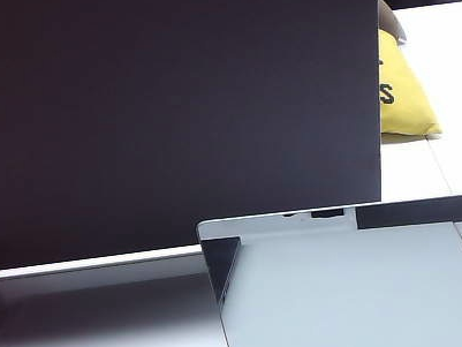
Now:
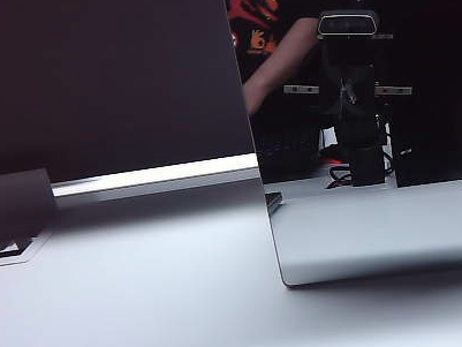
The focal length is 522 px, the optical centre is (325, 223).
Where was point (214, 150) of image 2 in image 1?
[174, 242]
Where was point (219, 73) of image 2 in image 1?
[178, 177]
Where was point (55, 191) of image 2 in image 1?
out of view
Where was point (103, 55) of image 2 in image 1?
[44, 159]
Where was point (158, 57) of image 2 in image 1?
[108, 161]
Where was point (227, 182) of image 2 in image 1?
[188, 274]
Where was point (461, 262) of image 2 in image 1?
out of view
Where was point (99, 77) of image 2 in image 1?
[41, 179]
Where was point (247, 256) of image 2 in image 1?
out of view
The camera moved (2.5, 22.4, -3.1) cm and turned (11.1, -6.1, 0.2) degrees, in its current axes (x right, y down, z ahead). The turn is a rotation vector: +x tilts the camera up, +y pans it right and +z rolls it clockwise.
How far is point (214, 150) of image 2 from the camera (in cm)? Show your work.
Same point in image 1: (174, 242)
Lens distortion: small
With the camera's turn undone = (174, 242) rotated by (-11.1, 6.1, -0.2) degrees = (230, 344)
Shift in y = 344 - 150 = 194 px
Pixels from centre = 344 - 223 = 121 px
Depth = (focal length * move down - pixels from centre * move ahead) / shift = (522 * 22.4 - 121 * (-3.1)) / 194 = (11692.8 - (-375.1)) / 194 = 12067.9 / 194 = 62.2 cm
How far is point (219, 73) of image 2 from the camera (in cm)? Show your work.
Same point in image 1: (178, 177)
Lens distortion: small
With the camera's turn undone = (178, 177) rotated by (-11.1, 6.1, -0.2) degrees = (236, 279)
Shift in y = 279 - 73 = 206 px
Pixels from centre = 279 - 223 = 56 px
Depth = (focal length * move down - pixels from centre * move ahead) / shift = (522 * 22.4 - 56 * (-3.1)) / 206 = (11692.8 - (-173.6)) / 206 = 11866.4 / 206 = 57.6 cm
